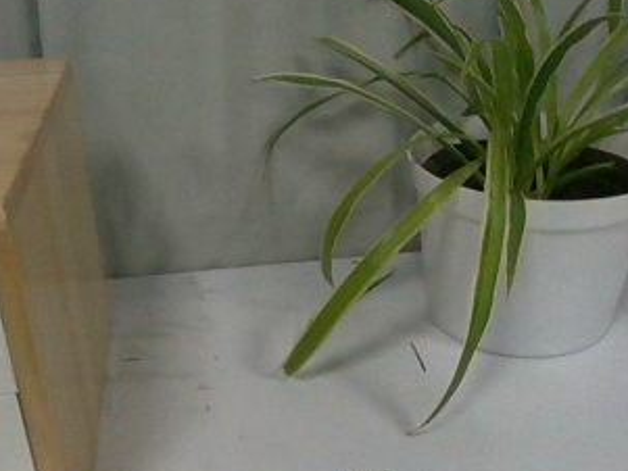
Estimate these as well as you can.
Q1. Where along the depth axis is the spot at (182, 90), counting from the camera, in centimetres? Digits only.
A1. 64.2

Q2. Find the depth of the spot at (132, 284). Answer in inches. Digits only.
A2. 27.9

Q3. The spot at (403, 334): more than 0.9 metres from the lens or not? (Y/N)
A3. N.

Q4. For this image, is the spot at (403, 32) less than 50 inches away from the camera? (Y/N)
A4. Y.

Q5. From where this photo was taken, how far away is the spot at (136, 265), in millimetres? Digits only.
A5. 709

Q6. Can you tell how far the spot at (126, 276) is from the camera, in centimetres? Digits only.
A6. 71.3

